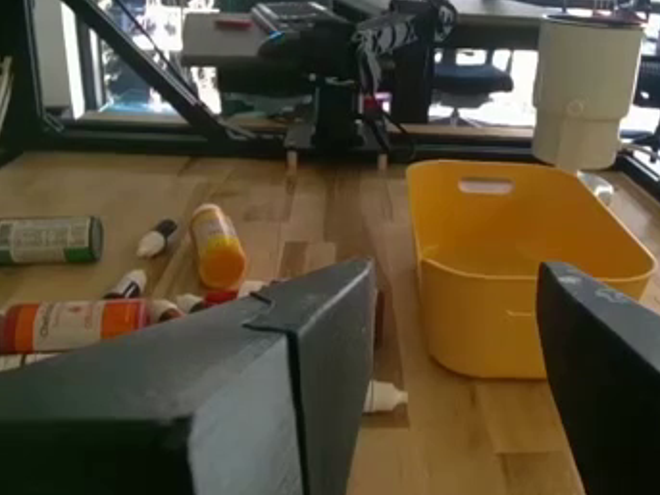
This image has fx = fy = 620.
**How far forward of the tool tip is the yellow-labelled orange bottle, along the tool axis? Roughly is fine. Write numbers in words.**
twelve inches

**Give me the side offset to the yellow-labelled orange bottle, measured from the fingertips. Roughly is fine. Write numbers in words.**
six inches left

